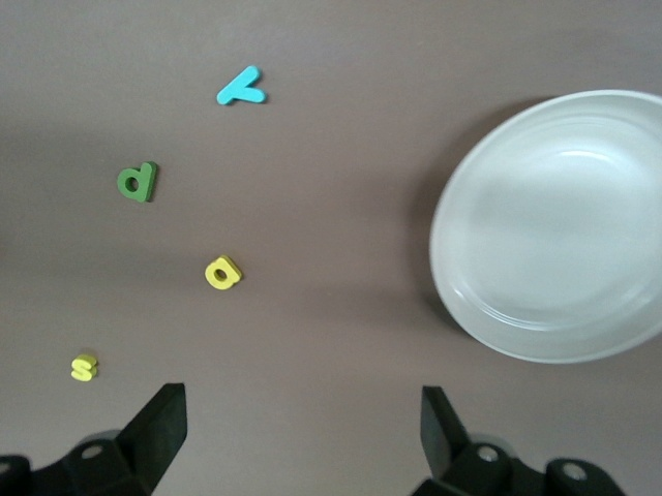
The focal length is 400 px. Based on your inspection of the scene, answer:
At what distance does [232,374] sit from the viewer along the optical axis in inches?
14.55

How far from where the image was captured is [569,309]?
1.033 ft

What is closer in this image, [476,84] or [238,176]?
[476,84]

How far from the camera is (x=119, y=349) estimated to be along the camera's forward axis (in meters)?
0.370

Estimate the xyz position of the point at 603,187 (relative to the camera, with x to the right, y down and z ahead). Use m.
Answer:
(0.192, -0.044, 0.282)

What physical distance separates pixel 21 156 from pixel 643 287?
49.2 centimetres

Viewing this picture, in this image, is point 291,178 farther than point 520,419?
No

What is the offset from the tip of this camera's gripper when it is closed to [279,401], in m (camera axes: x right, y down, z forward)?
(-0.040, 0.083, 0.212)

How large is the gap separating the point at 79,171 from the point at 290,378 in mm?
248

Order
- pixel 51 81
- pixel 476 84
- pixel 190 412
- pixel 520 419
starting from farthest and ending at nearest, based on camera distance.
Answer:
pixel 190 412 → pixel 520 419 → pixel 51 81 → pixel 476 84

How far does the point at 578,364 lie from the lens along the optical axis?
33.7 cm

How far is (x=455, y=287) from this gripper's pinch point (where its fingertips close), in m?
0.178

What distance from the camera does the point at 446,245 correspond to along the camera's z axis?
0.294 m

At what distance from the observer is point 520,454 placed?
374 millimetres

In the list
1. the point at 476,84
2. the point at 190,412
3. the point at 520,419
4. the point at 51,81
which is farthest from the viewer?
the point at 190,412

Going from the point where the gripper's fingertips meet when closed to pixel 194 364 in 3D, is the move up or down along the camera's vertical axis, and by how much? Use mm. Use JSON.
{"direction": "down", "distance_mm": 46}

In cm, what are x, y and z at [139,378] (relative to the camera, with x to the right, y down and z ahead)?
(-18.6, 12.4, 38.0)

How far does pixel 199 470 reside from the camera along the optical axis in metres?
0.416

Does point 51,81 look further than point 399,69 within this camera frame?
Yes

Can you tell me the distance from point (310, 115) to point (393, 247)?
0.117 meters

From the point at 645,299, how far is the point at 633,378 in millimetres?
83

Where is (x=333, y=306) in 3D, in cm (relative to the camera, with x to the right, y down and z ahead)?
(0.0, 4.8, 33.7)

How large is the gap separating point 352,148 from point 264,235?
0.097 metres

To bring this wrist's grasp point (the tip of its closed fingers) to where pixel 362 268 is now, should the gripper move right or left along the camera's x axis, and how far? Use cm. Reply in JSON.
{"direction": "right", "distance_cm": 3.4}

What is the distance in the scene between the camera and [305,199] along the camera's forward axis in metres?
0.307

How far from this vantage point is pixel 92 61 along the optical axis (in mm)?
284

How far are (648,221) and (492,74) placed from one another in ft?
0.511
